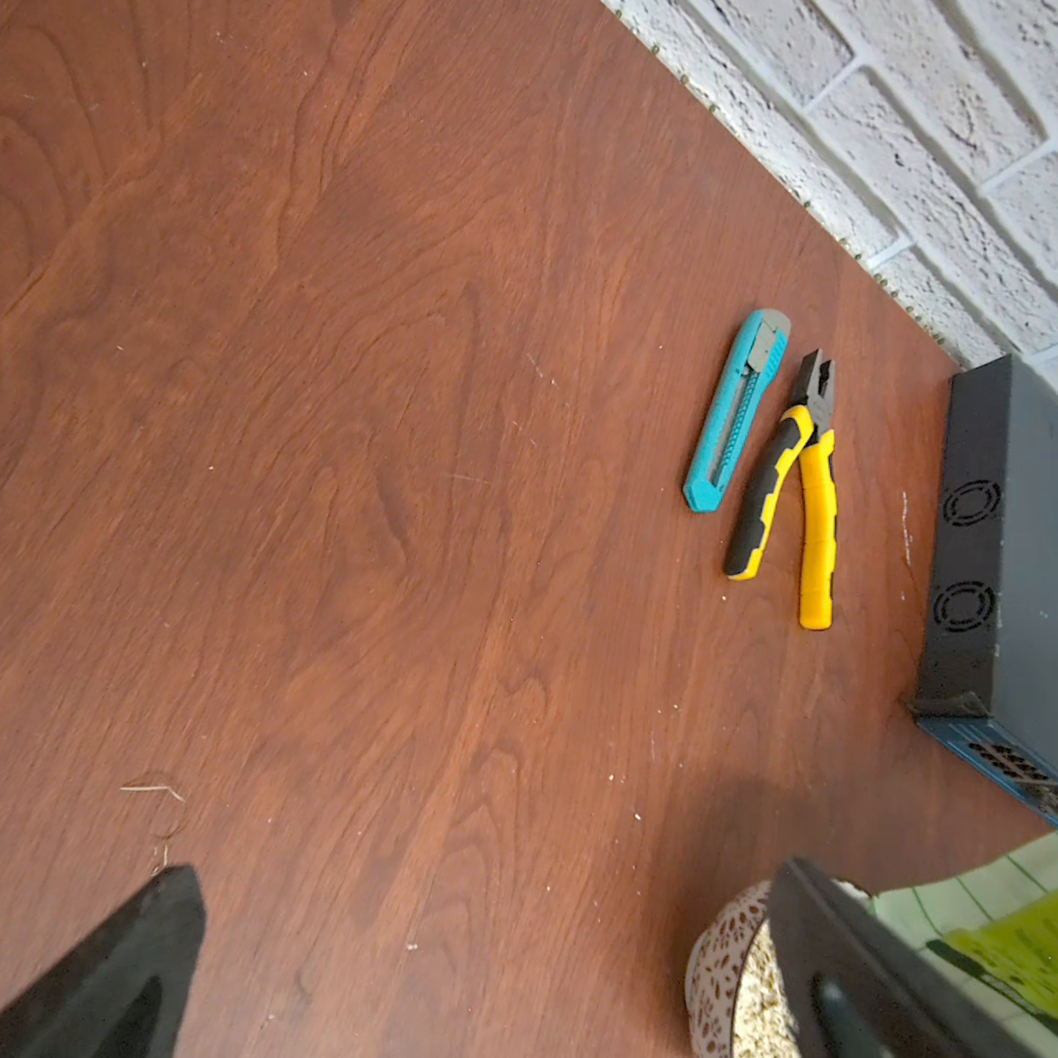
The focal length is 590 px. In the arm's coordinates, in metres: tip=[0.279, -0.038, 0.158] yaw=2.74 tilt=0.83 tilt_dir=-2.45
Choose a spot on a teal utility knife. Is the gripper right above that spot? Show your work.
Teal utility knife: at (759, 346)
Where the gripper would land: (314, 782)
Error right in the picture ≈ 0.252 m
Error up in the picture ≈ 0.229 m
Picture right, in the arm's axes = (cos(yaw), sin(yaw)) = (cos(2.74), sin(2.74)) = (-0.920, 0.391)
Picture up, in the arm's axes = (-sin(yaw), cos(yaw)) = (-0.391, -0.920)
Move = error right × picture right + error up × picture up = 0.252 × (-0.920, 0.391) + 0.229 × (-0.391, -0.920) = (-0.321, -0.112) m
Target = tip + move = (0.279, -0.038) + (-0.321, -0.112) = (-0.042, -0.150) m
Length of the move = √((-0.321)² + (-0.112)²) = 0.340 m
Lined up (within 0.02 m)? 0.340 ≥ 0.02, so no
